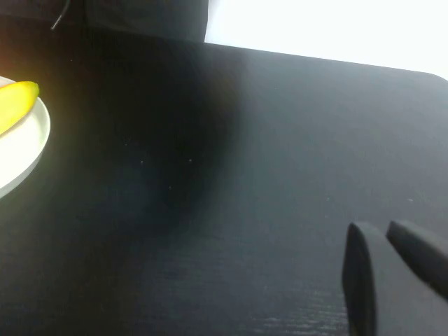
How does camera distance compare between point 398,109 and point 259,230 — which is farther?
point 398,109

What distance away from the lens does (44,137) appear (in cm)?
36.8

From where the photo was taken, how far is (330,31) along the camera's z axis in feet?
2.053

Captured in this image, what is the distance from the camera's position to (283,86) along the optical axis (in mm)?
527

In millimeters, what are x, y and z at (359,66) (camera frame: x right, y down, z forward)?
(193, -156, 603)

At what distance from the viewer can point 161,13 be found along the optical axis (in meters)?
0.593

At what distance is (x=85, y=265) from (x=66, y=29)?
387 millimetres

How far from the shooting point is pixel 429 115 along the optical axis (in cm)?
52.1

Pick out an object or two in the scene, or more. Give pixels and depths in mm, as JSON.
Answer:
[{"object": "plate", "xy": [28, 150], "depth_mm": 360}]

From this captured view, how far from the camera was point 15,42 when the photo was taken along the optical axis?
0.517 meters

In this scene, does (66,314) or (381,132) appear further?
(381,132)

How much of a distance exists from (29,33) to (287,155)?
1.201ft

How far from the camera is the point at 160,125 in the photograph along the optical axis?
42.9cm

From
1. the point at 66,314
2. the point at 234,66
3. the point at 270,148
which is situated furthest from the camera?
the point at 234,66

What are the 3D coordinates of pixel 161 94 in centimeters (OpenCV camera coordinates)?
(-6.8, -9.2, 47.3)

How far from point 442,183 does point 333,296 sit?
0.654 feet

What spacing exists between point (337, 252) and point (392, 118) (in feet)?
0.792

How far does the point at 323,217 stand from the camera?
360 millimetres
